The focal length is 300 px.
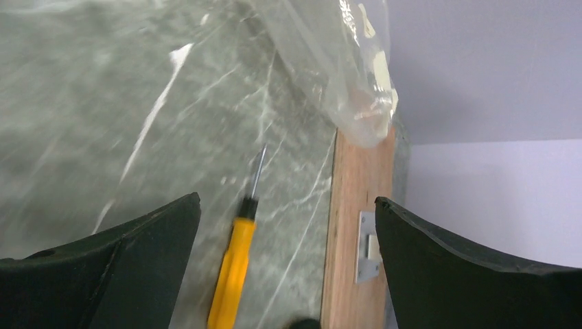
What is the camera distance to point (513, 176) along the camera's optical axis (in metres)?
0.607

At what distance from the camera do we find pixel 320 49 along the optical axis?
0.729 ft

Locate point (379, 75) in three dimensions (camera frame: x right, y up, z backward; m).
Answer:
(0.061, 0.064, -0.218)

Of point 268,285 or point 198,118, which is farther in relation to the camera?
point 268,285

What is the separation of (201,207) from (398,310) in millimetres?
145

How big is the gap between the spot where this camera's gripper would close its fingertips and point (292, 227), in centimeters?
15.9

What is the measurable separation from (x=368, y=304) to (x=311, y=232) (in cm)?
20.2

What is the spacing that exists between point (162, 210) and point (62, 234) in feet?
0.210

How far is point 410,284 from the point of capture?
10.1 centimetres

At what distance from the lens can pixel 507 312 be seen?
5.6cm

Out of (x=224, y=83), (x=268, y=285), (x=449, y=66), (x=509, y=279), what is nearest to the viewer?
(x=509, y=279)

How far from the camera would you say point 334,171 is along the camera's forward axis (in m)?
0.378

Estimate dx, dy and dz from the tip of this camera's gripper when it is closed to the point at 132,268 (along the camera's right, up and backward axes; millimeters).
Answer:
(-44, -13, 60)

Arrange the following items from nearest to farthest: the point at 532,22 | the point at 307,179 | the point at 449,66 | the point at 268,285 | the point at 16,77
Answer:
the point at 16,77 → the point at 268,285 → the point at 307,179 → the point at 532,22 → the point at 449,66

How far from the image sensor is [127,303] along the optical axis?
3.43 inches

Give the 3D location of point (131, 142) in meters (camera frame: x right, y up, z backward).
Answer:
(-0.093, 0.011, -0.167)

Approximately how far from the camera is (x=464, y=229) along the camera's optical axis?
61.7 cm

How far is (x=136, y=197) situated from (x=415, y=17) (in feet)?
1.473

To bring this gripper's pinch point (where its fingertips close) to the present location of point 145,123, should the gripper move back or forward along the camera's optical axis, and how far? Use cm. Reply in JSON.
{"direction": "forward", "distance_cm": 2.5}

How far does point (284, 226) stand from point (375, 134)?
0.125 m

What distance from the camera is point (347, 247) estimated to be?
38.6 centimetres

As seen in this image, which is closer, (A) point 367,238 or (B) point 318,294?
(B) point 318,294

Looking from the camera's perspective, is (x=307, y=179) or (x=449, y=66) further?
(x=449, y=66)

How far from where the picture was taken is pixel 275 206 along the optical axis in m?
0.279

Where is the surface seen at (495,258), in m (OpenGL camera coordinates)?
(0.049, -0.023, -0.072)

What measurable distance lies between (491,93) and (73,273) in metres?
0.638

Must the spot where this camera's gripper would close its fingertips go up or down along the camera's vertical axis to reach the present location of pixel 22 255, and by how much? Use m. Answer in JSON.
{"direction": "down", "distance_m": 0.021}
